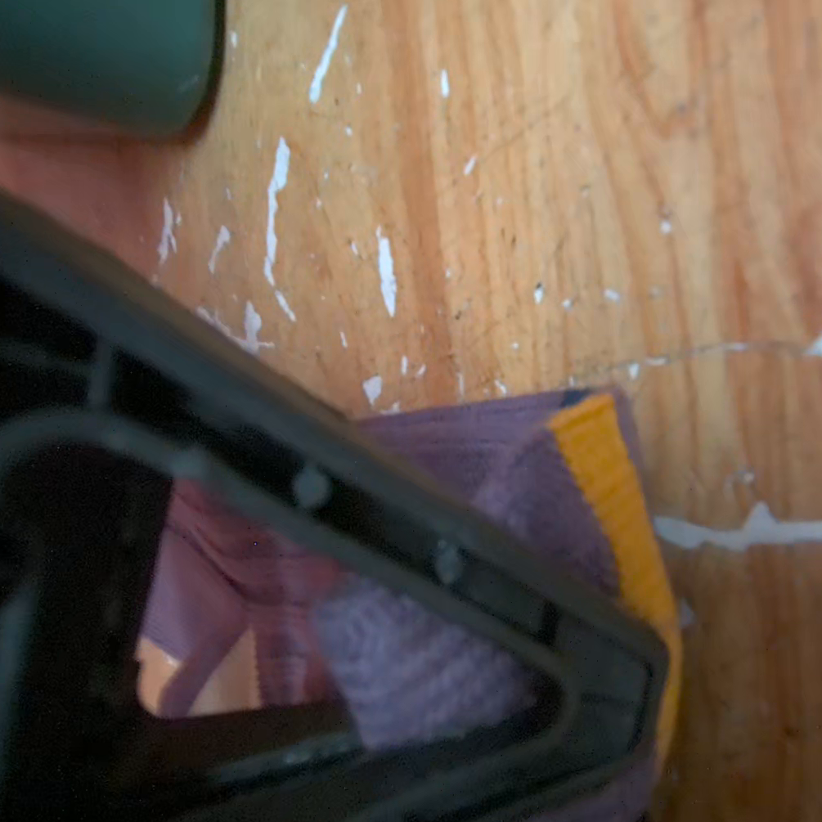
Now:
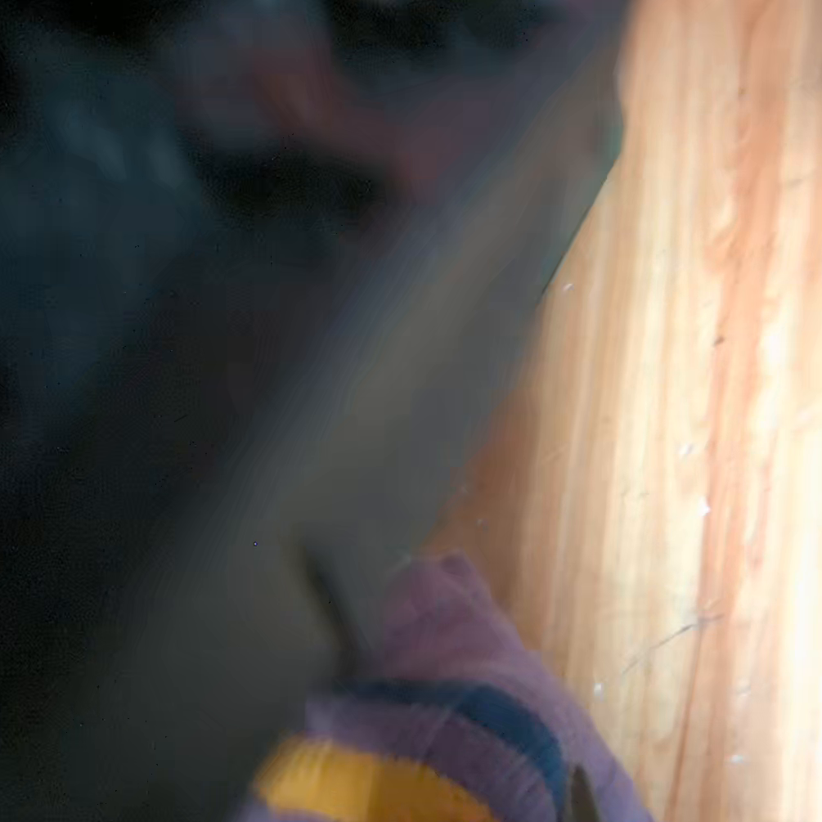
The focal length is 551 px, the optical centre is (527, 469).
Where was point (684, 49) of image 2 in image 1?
out of view
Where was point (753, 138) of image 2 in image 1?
out of view
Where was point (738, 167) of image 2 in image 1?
out of view
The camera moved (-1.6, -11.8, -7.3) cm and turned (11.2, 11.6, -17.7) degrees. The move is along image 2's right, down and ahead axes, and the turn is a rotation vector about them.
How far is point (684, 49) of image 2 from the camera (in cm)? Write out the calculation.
In image 1: out of view, so can't triangulate
Depth by eye ≈ 20.1 cm
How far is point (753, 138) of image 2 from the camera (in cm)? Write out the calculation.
In image 1: out of view, so can't triangulate
Depth by eye ≈ 18.4 cm
